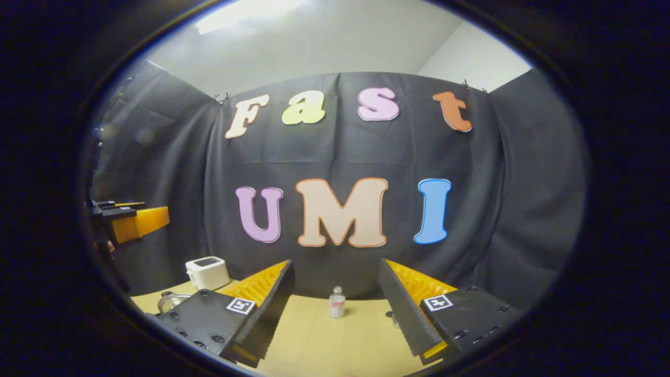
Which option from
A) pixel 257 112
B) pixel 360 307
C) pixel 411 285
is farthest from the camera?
pixel 257 112

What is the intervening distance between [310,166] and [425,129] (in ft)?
1.833

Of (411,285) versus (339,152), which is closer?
(411,285)

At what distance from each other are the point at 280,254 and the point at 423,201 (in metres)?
0.689

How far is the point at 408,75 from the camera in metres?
0.659

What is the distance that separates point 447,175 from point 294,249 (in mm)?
772

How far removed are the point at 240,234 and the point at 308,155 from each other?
571mm

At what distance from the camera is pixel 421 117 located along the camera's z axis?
2.105 feet

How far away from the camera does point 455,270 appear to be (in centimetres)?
58.5

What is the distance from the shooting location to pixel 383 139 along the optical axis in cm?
66.8

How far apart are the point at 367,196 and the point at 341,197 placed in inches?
4.25

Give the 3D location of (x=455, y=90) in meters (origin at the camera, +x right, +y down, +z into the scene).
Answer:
(0.694, -0.671, 0.604)

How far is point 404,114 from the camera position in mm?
657

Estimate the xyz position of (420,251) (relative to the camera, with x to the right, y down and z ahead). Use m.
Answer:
(0.368, 0.285, 0.624)

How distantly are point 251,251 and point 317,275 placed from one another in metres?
0.362

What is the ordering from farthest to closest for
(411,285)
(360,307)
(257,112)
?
(257,112), (360,307), (411,285)

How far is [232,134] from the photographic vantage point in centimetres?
78.1

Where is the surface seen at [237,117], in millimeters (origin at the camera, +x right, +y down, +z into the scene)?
(-583, -509, 782)

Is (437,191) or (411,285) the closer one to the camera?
(411,285)

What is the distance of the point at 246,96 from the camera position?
794 millimetres

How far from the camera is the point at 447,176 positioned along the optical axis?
61.3 cm

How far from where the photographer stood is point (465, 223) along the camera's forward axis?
1.896ft
